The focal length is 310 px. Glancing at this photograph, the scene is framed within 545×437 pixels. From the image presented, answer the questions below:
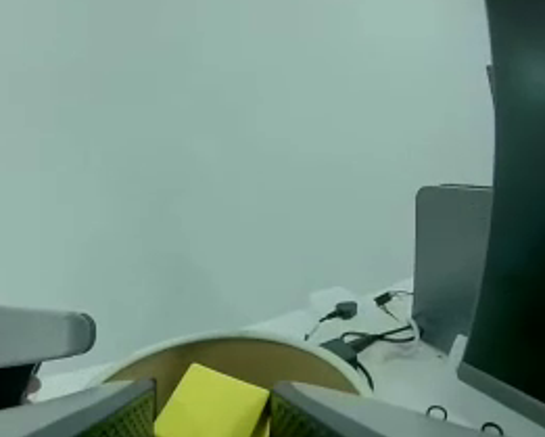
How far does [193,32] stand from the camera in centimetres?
46.6

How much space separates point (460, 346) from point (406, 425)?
0.41 meters

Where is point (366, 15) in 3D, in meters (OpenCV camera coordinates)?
(0.206, -0.422, 0.602)

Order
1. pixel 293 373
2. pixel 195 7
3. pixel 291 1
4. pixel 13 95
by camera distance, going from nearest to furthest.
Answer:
pixel 293 373 → pixel 13 95 → pixel 195 7 → pixel 291 1

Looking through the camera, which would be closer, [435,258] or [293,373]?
[293,373]

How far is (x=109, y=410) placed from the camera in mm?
77

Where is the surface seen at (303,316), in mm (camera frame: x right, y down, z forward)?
(64, 190, 602)

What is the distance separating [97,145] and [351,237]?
1.636 ft

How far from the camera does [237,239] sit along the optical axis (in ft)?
1.76

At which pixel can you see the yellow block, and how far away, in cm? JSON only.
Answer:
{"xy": [214, 421], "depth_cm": 10.3}

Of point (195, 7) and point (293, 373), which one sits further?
point (195, 7)

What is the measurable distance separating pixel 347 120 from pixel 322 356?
0.51m

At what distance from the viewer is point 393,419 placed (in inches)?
2.93

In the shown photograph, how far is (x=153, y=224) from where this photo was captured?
0.48 meters

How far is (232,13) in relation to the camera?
0.49 m

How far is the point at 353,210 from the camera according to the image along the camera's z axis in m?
0.63

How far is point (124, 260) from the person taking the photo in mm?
461

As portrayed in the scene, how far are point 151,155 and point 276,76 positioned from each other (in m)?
0.26
